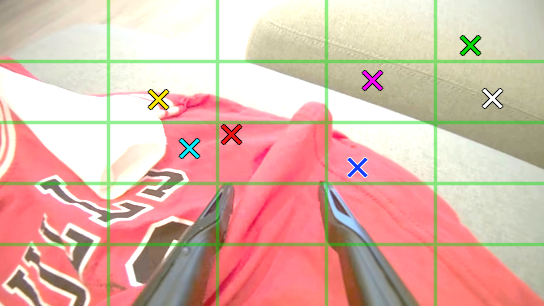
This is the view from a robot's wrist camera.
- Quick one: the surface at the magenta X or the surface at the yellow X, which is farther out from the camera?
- The surface at the magenta X
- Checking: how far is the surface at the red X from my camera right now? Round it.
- About 19 cm
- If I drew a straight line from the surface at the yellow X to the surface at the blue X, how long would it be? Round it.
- About 19 cm
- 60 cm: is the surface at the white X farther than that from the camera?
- No
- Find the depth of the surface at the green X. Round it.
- About 29 cm
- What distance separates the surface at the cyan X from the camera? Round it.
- About 18 cm
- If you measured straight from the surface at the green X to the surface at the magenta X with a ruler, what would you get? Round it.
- About 14 cm
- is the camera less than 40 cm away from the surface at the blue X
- Yes
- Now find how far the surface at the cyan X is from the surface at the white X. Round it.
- About 40 cm
